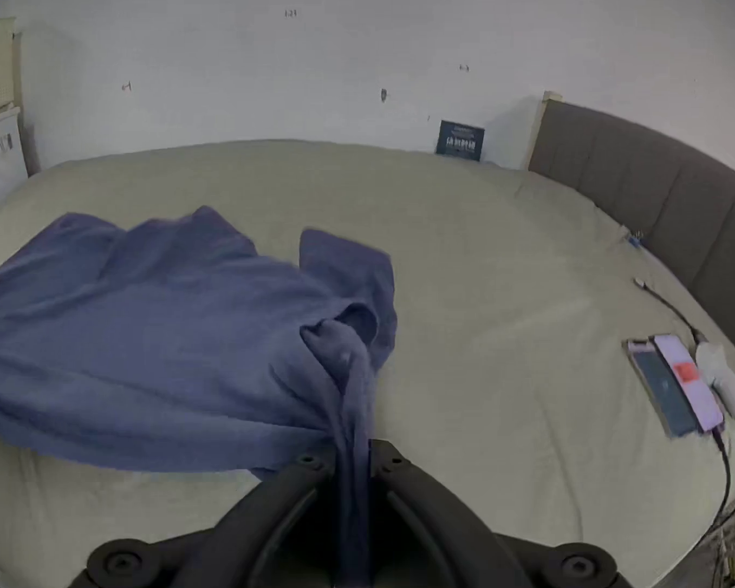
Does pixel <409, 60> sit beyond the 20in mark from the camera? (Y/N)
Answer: Y.
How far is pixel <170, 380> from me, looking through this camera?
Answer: 6.4in.
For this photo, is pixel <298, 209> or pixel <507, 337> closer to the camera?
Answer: Pixel <507, 337>.
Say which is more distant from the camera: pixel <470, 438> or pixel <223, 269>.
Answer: Pixel <223, 269>.
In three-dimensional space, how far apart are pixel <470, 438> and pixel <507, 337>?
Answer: 4.8in.
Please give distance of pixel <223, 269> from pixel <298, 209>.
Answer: 9.1in.
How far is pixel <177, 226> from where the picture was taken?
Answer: 10.3in.
